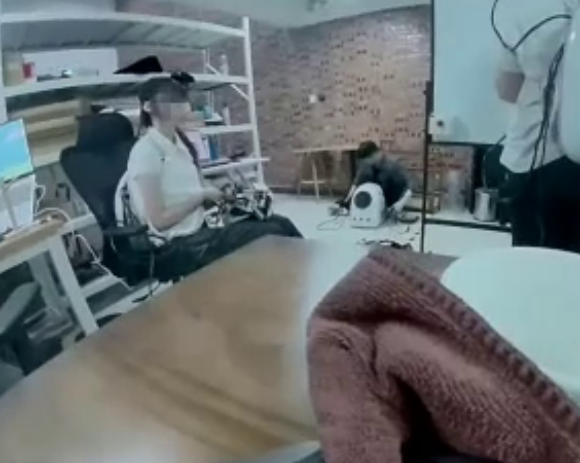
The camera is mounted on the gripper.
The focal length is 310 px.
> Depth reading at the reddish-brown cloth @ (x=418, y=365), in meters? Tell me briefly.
The camera is 0.08 meters from the reddish-brown cloth @ (x=418, y=365).
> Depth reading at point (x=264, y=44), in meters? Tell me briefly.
The camera is 4.83 meters from point (x=264, y=44).
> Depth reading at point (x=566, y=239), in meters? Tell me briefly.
The camera is 0.72 meters from point (x=566, y=239).
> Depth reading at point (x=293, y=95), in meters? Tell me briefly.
The camera is 4.70 meters from point (x=293, y=95).
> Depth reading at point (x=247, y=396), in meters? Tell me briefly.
The camera is 0.19 meters from point (x=247, y=396).
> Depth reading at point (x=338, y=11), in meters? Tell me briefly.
The camera is 3.90 meters from point (x=338, y=11).
